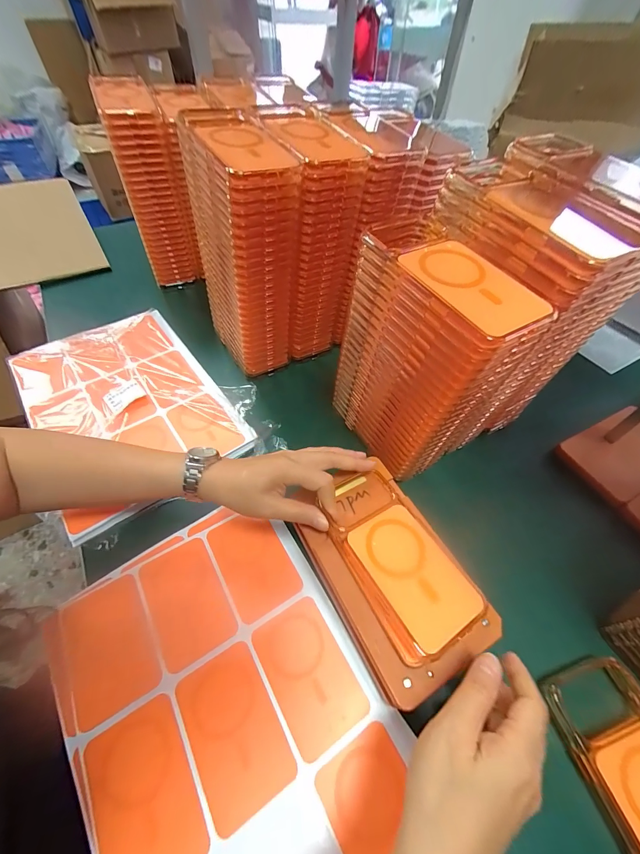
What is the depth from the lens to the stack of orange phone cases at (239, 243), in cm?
45.4
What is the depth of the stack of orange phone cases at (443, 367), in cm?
36.4
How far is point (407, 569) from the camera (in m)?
0.304
